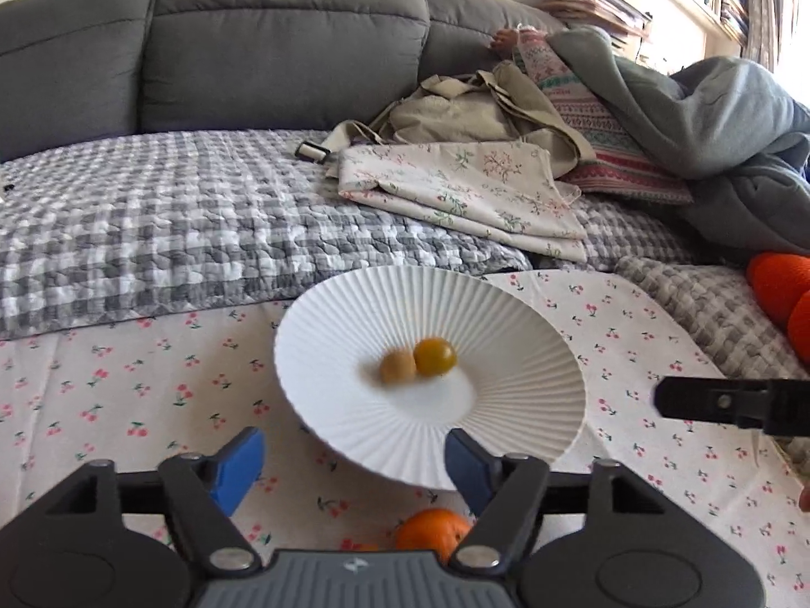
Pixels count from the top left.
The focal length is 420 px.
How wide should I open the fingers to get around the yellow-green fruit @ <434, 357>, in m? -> 0.031 m wide.
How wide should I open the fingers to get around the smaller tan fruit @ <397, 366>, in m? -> 0.027 m wide.
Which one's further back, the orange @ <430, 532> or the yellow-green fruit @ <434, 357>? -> My answer is the yellow-green fruit.
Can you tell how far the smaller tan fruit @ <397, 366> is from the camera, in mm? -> The camera is 297 mm from the smaller tan fruit @ <397, 366>.
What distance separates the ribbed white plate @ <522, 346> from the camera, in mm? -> 309 mm from the camera.
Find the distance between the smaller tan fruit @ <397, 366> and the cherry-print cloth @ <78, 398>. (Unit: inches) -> My estimate is 9.4 in.
